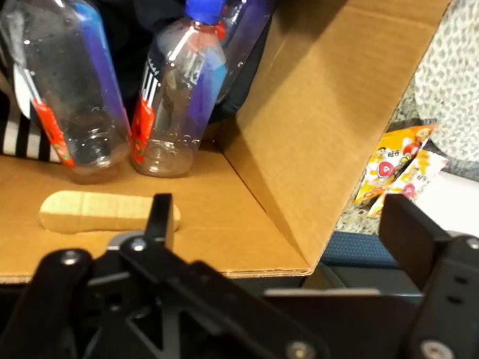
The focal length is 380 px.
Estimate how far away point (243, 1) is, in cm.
36.5
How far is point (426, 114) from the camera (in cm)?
47.1
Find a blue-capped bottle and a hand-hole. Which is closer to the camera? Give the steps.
Blue-capped bottle: pixel (180, 94), depth ≈ 33.6 cm
Hand-hole: pixel (95, 211), depth ≈ 28.7 cm
Compare the depths: 28.7 < 33.6
Closer: hand-hole
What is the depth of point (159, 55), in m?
0.322
